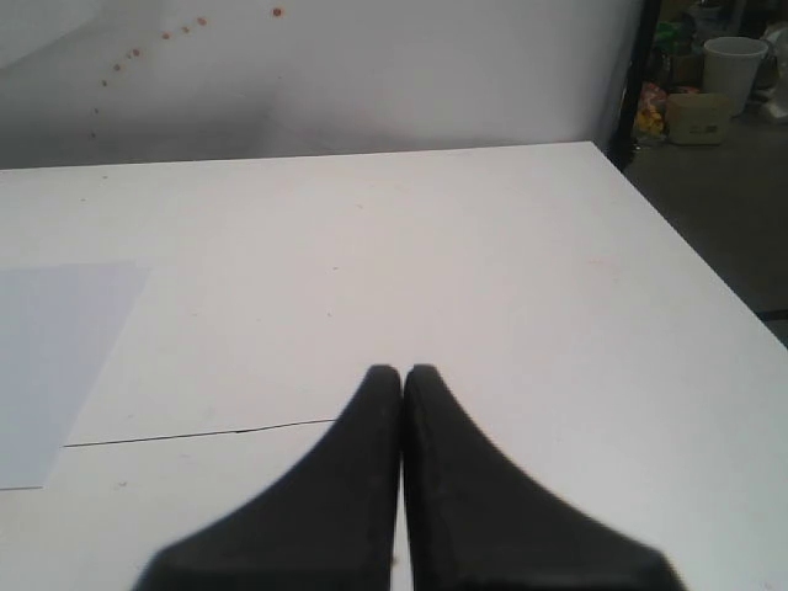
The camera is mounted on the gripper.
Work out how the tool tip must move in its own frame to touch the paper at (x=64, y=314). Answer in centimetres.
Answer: left by 23.6 / down by 11.0 / forward by 30.5
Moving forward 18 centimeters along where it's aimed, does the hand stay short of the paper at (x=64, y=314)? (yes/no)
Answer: yes
